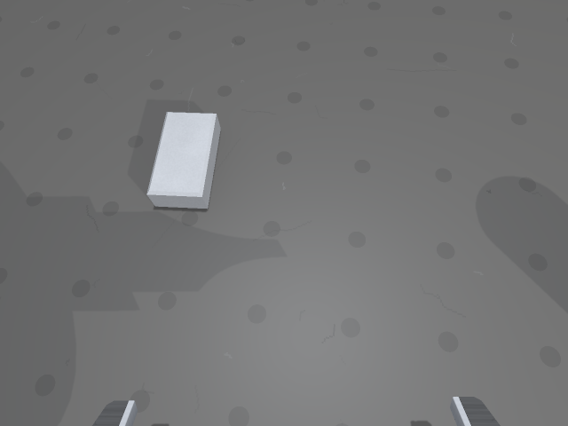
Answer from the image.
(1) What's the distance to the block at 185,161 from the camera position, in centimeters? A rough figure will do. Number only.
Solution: 16
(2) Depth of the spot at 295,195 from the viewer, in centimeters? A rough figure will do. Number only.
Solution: 16
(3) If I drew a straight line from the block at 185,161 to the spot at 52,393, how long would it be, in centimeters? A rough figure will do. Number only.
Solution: 9
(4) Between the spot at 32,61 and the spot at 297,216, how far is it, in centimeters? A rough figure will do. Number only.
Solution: 16
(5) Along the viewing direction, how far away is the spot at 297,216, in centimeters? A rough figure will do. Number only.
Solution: 16
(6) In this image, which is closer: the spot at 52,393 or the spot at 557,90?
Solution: spot at 52,393
